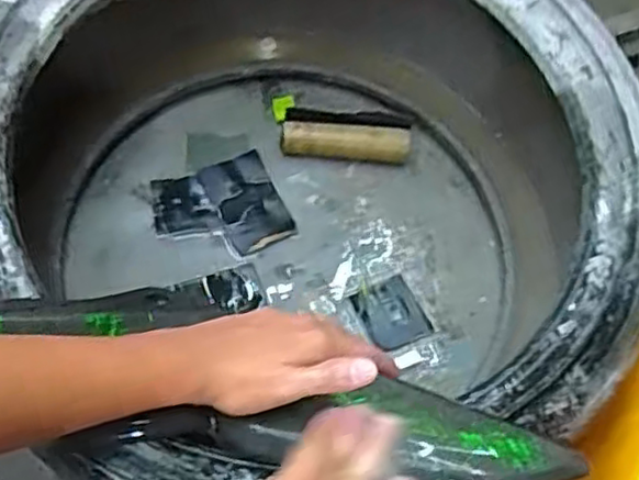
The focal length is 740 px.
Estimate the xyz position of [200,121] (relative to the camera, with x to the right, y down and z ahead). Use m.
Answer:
(-0.138, -0.131, 0.858)

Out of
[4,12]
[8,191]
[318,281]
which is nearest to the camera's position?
[8,191]

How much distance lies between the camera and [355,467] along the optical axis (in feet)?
1.439

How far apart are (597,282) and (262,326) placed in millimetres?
259

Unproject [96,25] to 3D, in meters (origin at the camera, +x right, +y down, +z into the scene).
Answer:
(-0.236, -0.220, 0.793)

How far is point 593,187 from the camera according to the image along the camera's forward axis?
0.610 meters

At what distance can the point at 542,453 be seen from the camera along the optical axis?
47.6cm

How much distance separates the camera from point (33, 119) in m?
0.841

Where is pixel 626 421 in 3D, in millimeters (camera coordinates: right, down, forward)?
(233, 140, 566)

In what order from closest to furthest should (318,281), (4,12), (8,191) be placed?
(8,191) < (4,12) < (318,281)

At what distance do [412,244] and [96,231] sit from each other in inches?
13.38

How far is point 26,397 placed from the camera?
358 millimetres

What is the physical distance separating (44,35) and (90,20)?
0.600ft

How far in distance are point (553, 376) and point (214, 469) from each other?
0.245 m

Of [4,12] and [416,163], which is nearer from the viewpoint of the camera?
[4,12]

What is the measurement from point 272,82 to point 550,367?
1.636 feet

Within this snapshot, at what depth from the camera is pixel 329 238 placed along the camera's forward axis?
2.652 feet

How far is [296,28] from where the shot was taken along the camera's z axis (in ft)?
2.910

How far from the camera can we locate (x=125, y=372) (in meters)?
0.405

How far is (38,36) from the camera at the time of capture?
0.605 metres

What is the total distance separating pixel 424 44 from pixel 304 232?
0.854ft

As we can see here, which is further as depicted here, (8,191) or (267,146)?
(267,146)
